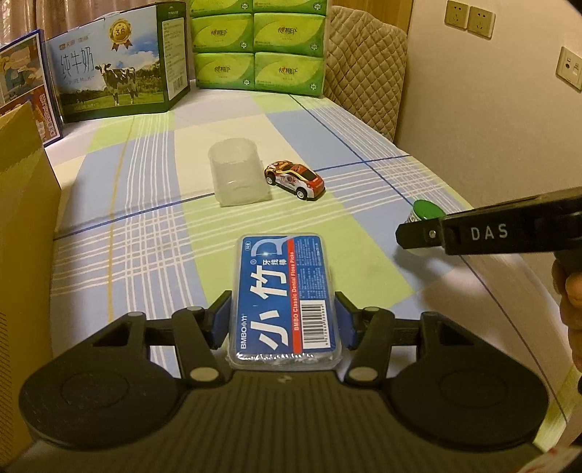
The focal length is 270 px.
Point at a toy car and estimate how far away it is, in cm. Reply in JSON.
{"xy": [298, 178], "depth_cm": 26.2}
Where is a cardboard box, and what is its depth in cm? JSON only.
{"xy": [118, 64], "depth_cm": 33.6}
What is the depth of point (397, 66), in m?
0.672
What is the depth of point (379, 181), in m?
0.299
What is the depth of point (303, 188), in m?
0.261
